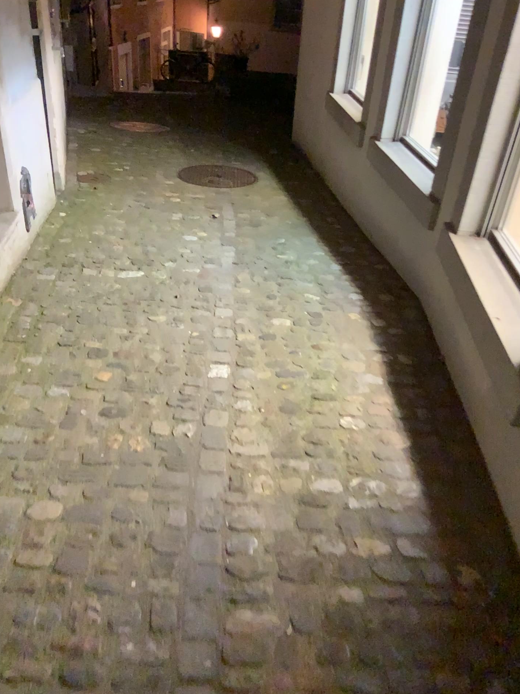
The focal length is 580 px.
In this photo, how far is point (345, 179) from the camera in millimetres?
4366

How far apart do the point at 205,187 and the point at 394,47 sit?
185cm

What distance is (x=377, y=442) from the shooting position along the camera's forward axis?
194cm

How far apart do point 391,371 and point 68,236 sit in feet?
7.10

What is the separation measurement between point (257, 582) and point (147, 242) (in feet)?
8.08

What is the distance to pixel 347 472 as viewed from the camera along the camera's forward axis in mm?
1806

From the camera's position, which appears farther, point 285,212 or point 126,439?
point 285,212

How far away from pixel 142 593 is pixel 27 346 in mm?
1312

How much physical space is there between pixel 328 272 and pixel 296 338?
2.73 feet

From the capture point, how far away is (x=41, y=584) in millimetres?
1402

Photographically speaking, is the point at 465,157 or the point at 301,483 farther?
the point at 465,157

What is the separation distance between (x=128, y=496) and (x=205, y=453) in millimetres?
296

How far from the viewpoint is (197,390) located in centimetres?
217

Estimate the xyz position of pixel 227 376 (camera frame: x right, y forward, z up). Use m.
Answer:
(-0.13, 2.27, -0.12)

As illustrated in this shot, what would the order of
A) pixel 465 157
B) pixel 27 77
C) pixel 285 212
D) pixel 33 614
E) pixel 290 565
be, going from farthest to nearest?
pixel 285 212 → pixel 27 77 → pixel 465 157 → pixel 290 565 → pixel 33 614

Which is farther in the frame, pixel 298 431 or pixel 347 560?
pixel 298 431

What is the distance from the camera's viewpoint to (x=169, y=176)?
4889 millimetres

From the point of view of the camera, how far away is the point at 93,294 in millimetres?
2828

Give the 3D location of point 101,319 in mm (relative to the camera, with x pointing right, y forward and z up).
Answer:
(-714, 2611, 126)

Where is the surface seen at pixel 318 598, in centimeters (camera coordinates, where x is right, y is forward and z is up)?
(14, 141, -61)

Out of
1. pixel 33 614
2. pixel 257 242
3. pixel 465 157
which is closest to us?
pixel 33 614

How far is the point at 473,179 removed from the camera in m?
2.28

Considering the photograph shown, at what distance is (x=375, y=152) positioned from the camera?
3.64 metres
